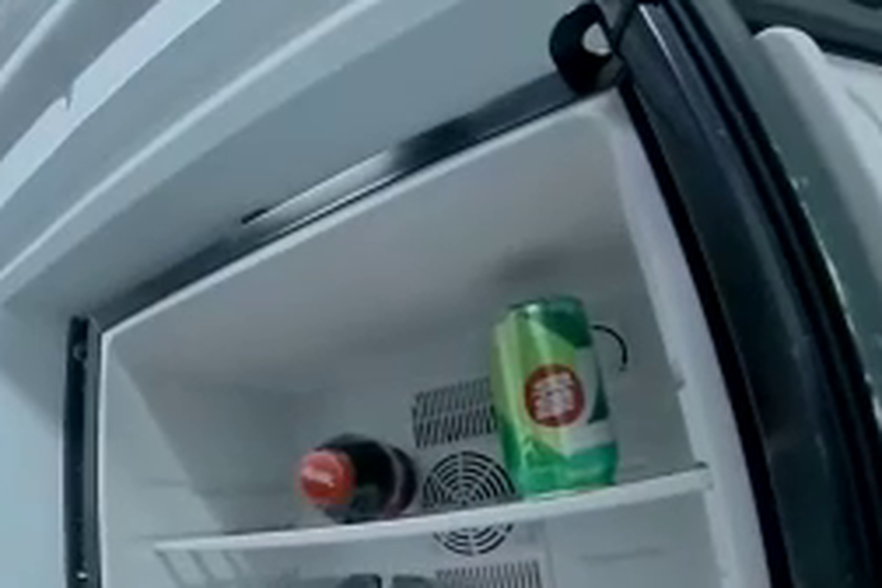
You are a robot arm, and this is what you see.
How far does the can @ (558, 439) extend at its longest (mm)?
105 mm

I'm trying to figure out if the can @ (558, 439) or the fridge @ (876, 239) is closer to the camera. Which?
the fridge

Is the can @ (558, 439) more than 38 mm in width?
yes

